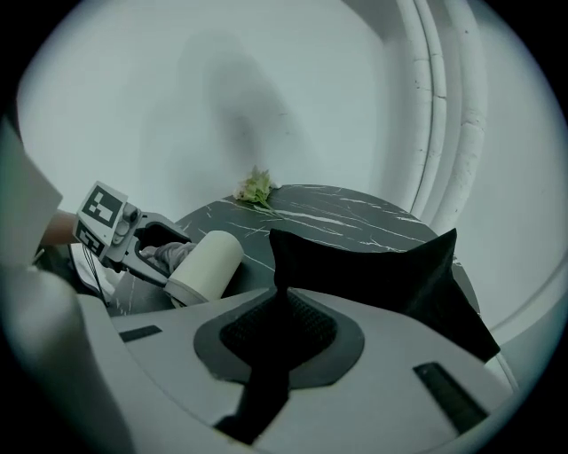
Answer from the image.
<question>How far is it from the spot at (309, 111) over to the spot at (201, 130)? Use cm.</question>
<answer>41.9</answer>
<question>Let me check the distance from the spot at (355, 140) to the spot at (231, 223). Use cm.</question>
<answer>67.0</answer>
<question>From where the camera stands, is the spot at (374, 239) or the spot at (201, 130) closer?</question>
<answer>spot at (374, 239)</answer>
